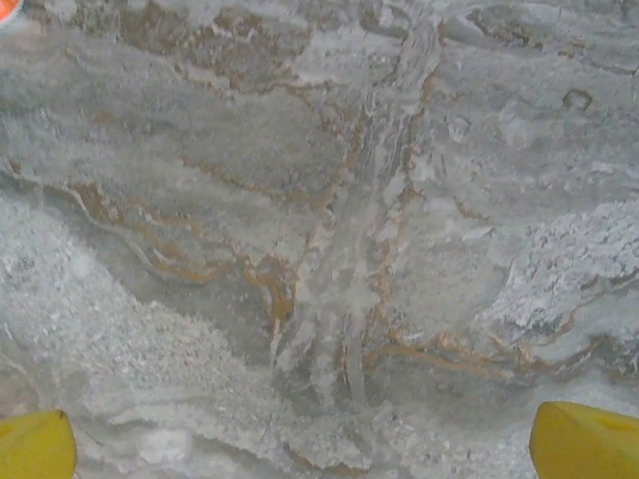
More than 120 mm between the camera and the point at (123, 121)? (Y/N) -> Y
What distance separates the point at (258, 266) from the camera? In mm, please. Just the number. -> 221
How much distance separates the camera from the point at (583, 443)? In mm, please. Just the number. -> 80
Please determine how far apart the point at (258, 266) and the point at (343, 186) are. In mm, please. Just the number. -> 56
